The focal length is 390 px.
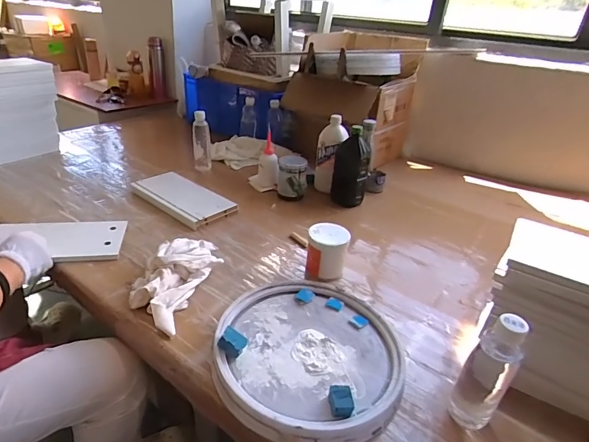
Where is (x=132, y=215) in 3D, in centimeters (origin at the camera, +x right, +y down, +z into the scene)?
(-43.1, -1.4, 100.5)

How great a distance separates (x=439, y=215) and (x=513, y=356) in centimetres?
79.6

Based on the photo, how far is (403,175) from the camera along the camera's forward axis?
164.1 cm

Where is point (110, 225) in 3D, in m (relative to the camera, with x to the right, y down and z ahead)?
(-0.455, 0.012, 0.933)

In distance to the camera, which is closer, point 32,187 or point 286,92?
point 32,187

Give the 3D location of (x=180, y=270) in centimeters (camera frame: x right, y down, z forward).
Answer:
(-22.8, 9.9, 76.2)

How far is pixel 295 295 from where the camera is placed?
0.750 m

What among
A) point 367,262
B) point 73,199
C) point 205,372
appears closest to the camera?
point 205,372

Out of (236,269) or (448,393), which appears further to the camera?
(236,269)

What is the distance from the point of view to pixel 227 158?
1.429 meters

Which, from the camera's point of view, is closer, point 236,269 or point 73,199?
point 236,269

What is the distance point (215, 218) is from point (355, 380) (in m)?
0.586

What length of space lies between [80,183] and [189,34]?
1.242 m

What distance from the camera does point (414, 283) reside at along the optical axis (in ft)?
3.155

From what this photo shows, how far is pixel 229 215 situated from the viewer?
1.078 m

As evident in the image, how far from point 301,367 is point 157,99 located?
194.3cm

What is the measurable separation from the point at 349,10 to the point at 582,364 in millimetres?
1760

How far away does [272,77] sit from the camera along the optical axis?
5.001 ft

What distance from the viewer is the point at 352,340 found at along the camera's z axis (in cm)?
67.1

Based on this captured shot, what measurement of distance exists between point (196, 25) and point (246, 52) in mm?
734

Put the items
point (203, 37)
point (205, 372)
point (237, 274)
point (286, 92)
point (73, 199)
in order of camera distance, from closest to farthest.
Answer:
point (205, 372) → point (237, 274) → point (73, 199) → point (286, 92) → point (203, 37)

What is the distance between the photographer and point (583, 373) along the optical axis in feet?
1.882

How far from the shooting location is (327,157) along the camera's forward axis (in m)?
1.231
